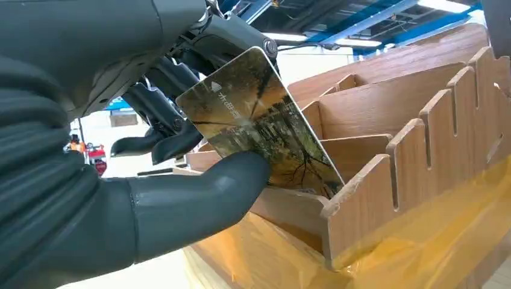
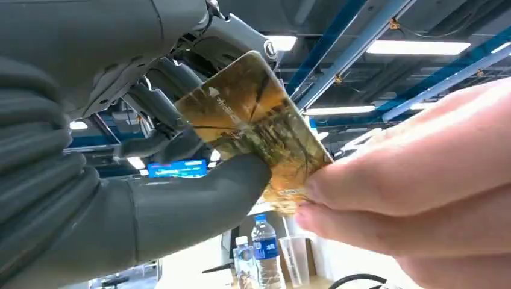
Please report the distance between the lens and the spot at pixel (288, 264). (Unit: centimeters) 74.5 cm
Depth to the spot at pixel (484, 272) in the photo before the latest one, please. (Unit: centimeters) 13.8 cm
